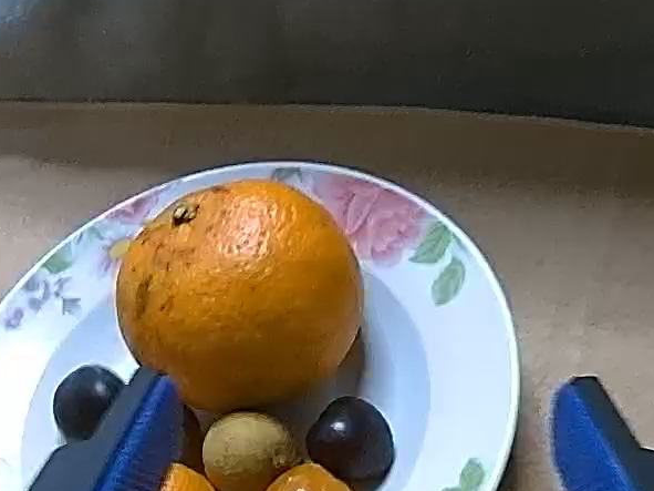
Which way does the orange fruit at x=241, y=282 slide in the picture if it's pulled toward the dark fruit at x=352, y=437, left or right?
Right.
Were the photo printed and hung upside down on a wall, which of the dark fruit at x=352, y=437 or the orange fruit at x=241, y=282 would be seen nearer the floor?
The orange fruit.
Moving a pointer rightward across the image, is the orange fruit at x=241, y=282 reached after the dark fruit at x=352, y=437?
No.
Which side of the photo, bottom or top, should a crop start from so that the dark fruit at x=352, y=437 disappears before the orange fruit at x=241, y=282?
Bottom.
